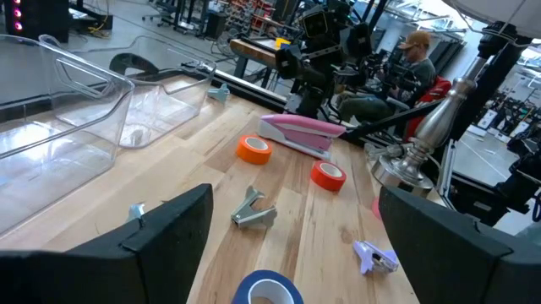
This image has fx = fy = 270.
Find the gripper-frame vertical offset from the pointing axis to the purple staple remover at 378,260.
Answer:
Go 18.3 centimetres down.
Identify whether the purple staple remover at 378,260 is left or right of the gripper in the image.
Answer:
I'd say right.
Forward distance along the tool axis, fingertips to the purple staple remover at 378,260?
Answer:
17.4 centimetres.
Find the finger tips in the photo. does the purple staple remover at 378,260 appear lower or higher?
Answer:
In the photo, the purple staple remover at 378,260 appears lower than the finger tips.
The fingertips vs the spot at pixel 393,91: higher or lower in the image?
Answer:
The fingertips are lower in the image.
